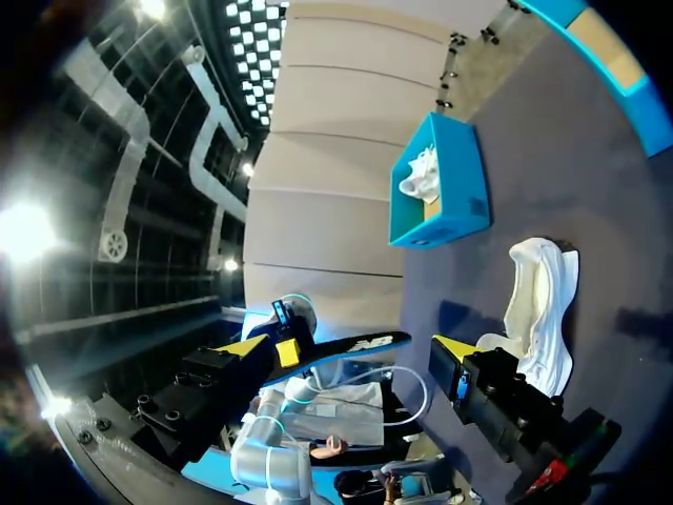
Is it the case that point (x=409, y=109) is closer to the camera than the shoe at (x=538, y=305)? no
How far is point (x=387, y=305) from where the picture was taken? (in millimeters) The depth is 2072 millimeters.
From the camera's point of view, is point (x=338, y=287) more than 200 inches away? no
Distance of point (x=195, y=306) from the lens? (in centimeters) Point (x=195, y=306) sits about 438.0 centimeters away.
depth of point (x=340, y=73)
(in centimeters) About 170.2 centimeters.
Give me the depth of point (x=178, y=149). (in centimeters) 298.6 centimeters, roughly.
